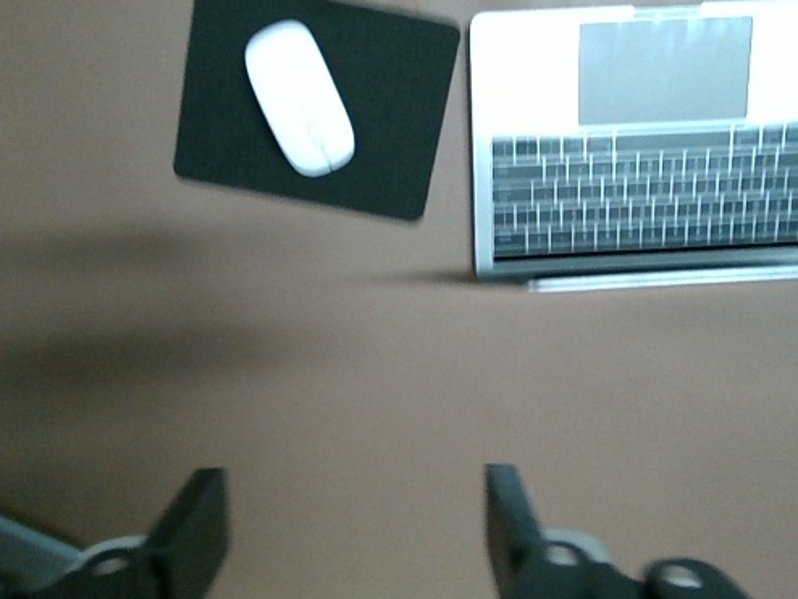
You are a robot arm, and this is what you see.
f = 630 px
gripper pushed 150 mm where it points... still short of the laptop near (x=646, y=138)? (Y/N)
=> Y.
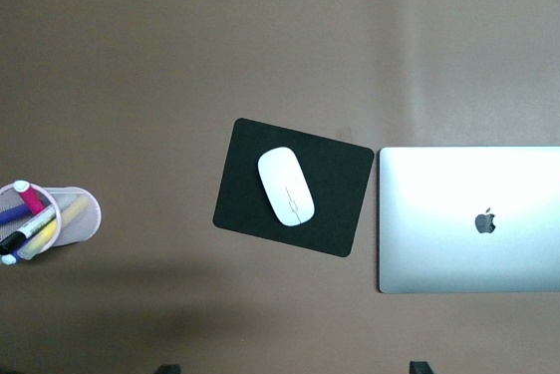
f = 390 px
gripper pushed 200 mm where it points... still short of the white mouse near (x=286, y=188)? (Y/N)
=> Y.
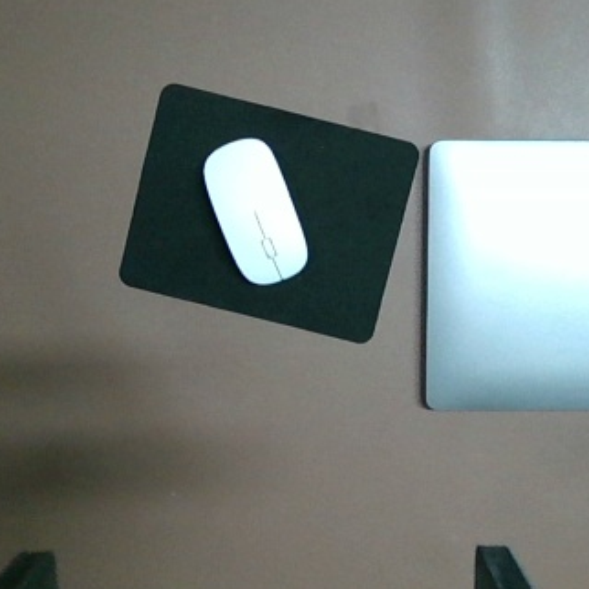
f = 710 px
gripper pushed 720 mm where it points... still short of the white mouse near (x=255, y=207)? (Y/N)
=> N.
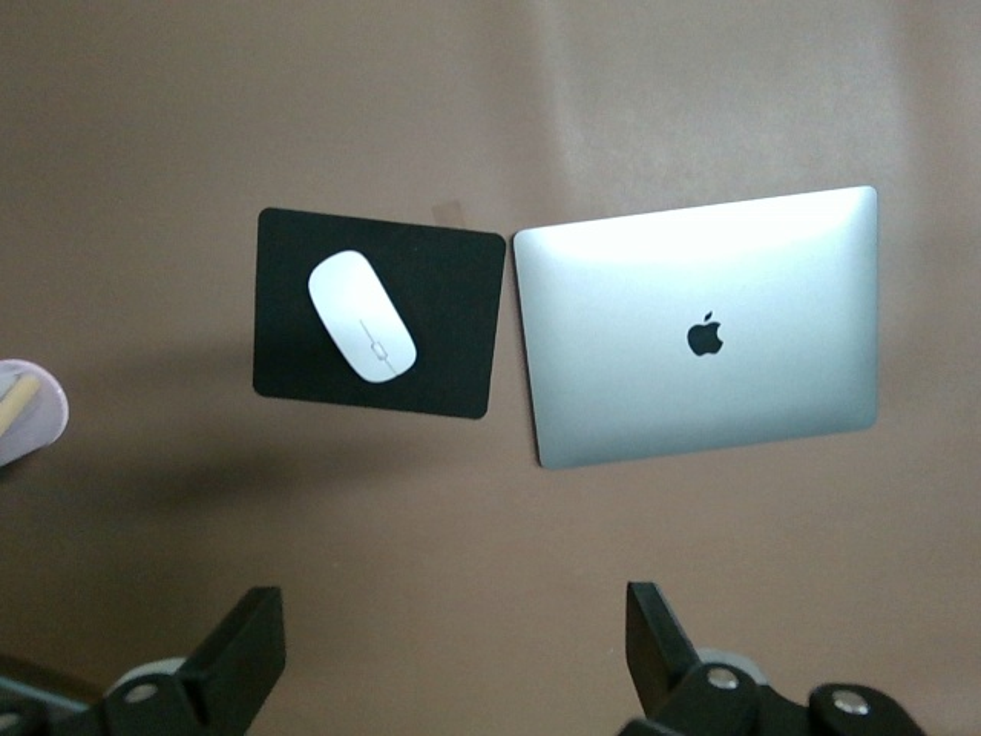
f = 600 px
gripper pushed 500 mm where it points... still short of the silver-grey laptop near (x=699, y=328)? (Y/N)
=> N.
